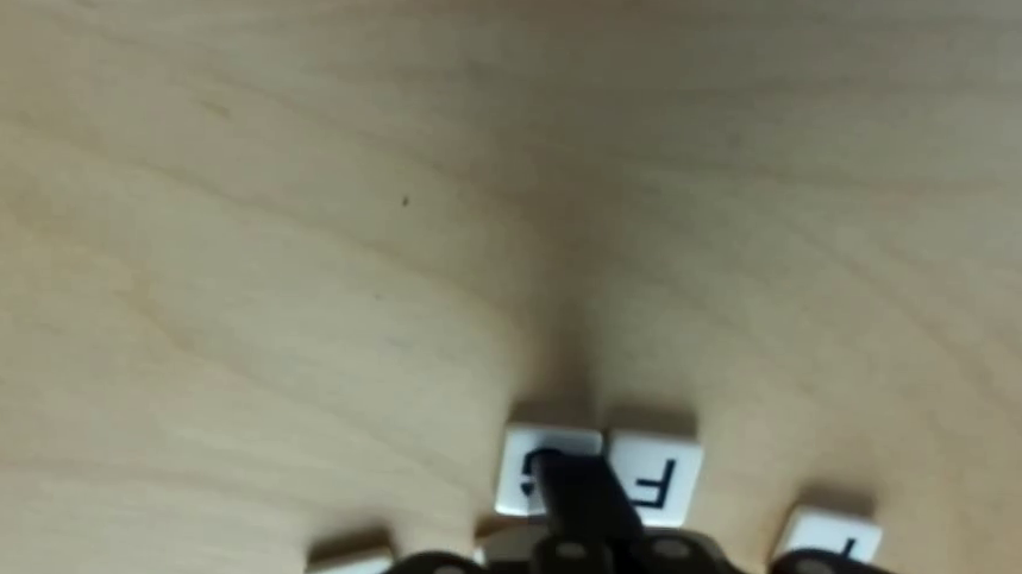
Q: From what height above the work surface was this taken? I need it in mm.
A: It's 155 mm up.
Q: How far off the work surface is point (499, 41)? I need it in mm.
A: It's 0 mm up.
